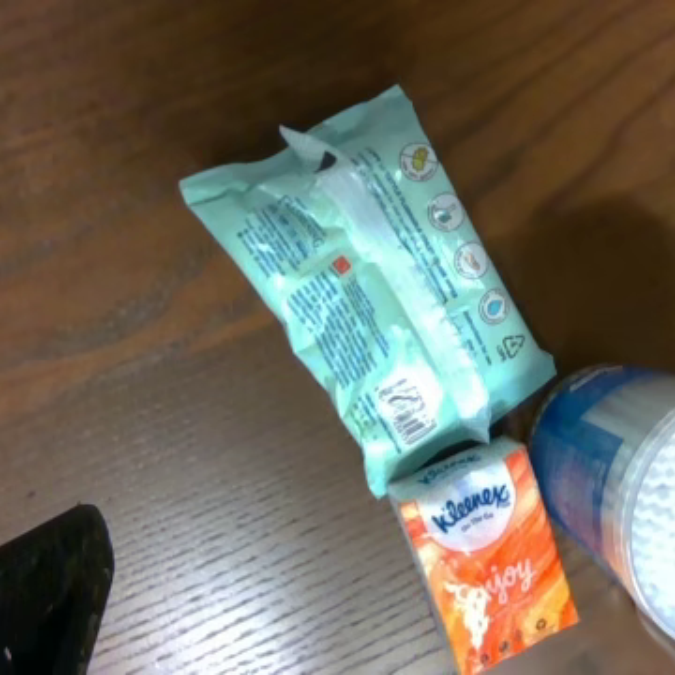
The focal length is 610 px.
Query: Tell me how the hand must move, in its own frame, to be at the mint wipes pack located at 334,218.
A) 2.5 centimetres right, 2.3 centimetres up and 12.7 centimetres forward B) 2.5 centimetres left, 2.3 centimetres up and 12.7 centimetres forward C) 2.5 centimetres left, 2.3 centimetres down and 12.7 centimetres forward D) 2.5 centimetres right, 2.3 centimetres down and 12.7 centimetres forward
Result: B
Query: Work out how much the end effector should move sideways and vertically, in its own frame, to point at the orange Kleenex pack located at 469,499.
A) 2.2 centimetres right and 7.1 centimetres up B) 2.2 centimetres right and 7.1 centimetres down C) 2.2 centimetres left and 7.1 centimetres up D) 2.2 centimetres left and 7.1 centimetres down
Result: B
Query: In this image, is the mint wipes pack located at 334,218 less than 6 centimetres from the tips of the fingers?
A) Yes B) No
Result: B
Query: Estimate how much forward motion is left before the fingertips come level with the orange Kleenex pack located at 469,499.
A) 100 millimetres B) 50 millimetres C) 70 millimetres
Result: A
